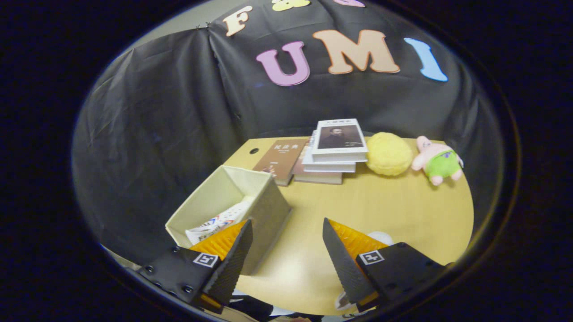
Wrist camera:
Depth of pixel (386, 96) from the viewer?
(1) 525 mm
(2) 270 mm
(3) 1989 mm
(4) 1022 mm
(1)
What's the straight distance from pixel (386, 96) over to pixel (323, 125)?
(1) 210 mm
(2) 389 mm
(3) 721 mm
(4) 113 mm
(2)
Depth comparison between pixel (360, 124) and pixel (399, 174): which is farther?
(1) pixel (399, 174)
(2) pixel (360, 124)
(2)
